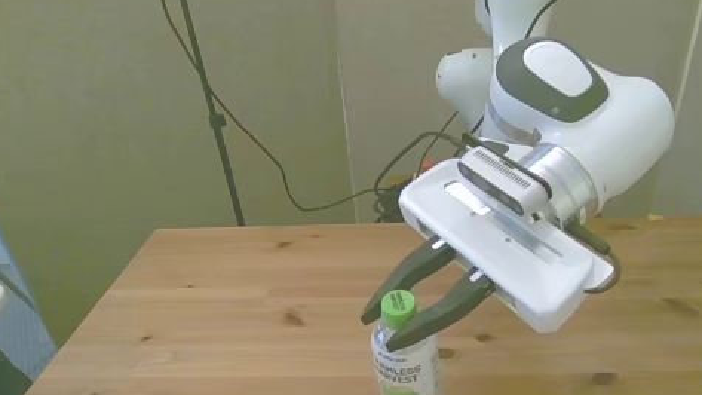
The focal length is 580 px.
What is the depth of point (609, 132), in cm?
51.3
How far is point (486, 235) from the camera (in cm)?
50.5
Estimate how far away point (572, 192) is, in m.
0.498
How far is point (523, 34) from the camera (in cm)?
68.2
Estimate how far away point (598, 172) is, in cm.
50.9
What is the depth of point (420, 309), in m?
0.484
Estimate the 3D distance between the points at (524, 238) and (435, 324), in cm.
10.6
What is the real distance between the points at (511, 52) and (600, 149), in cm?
12.4
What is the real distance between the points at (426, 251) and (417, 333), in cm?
7.7
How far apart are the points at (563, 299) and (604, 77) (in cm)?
23.1
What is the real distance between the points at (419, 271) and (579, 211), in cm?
14.9
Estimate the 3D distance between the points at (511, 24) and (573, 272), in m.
0.362
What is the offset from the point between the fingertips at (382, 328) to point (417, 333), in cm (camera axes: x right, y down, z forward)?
3.0, 0.3, -0.9
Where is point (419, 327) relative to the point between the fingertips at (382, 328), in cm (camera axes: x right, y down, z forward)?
3.2, -0.3, -1.4
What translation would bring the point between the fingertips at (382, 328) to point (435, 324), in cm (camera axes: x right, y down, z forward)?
4.5, -0.4, -0.5
